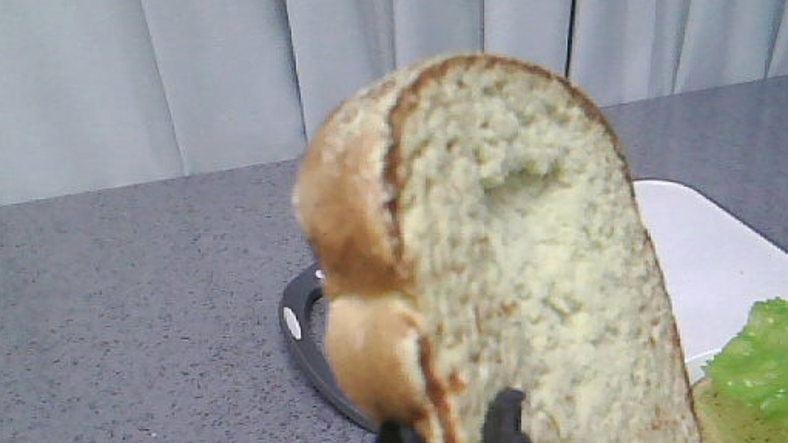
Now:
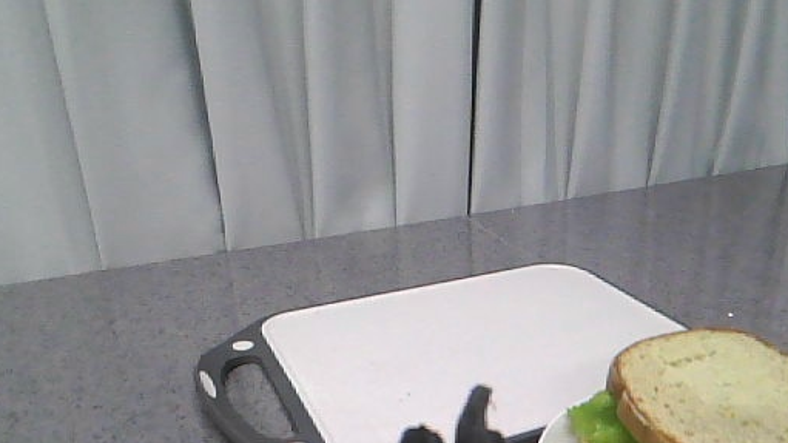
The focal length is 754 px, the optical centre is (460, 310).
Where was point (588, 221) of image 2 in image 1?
[696, 122]
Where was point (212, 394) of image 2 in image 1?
[296, 335]
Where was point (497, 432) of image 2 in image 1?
on the gripper
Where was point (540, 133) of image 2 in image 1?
[648, 18]
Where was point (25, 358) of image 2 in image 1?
[113, 279]
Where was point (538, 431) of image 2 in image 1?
hidden
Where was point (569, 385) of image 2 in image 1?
hidden
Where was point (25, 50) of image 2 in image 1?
out of view
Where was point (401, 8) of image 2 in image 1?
out of view
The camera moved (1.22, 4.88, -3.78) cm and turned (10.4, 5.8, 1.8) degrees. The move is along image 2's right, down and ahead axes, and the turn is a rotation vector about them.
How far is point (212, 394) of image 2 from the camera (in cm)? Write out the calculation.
Match in image 1: (296, 335)
Lens distortion: small
Without the rotation = (296, 335) rotated by (-10.4, -5.8, -1.8) degrees = (212, 484)
Parallax in y = 484 − 394 = 90 px
Pixels from centre = 484 − 310 = 174 px
Depth = (focal length × move down − pixels from centre × move ahead) / parallax = (754 × 4.88 − 174 × (-3.78)) / 90 = (3679.52 − (-657.72)) / 90 = 4337.24 / 90 = 48.2 cm
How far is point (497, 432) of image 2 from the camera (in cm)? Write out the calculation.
Match in image 1: it moves with the camera, so can't triangulate
Estimated depth ≈ 11.6 cm
